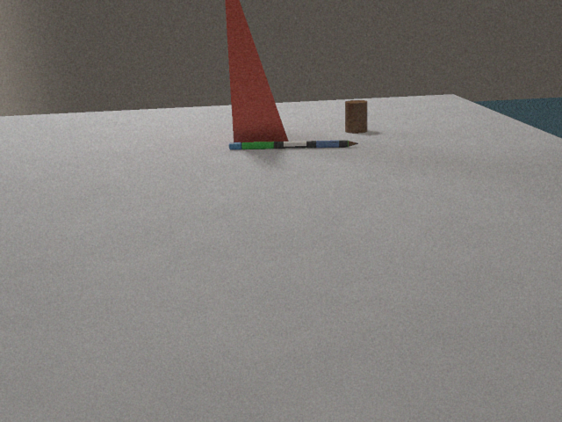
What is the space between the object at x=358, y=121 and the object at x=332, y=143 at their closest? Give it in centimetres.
8
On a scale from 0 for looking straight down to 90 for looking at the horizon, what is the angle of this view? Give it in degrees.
73
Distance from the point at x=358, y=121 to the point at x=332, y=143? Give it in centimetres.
9
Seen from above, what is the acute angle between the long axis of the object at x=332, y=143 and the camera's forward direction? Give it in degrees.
84
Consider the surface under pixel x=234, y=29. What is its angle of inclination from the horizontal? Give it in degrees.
90
